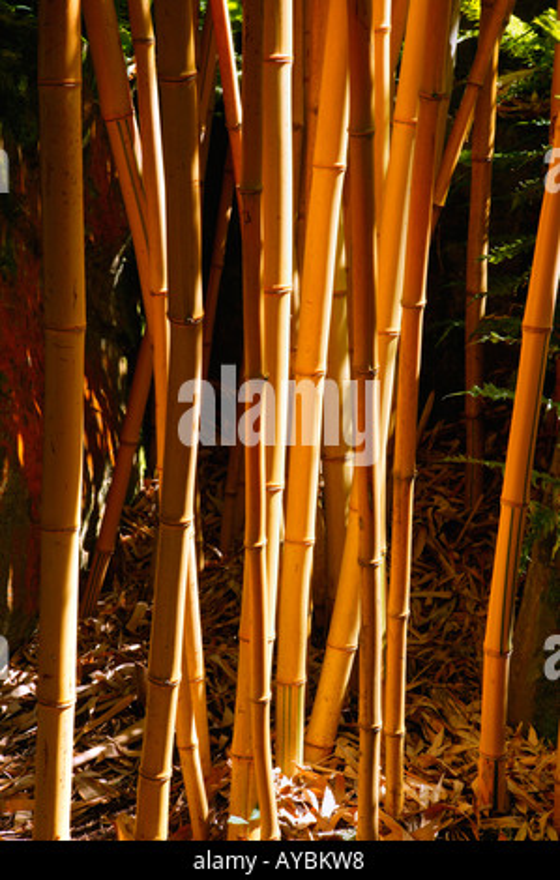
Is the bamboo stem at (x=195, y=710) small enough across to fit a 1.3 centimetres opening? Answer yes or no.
No.

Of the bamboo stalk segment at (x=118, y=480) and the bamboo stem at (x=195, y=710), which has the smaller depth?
The bamboo stem.

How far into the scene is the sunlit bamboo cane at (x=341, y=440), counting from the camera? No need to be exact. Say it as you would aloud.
One hundred eighty-two centimetres.

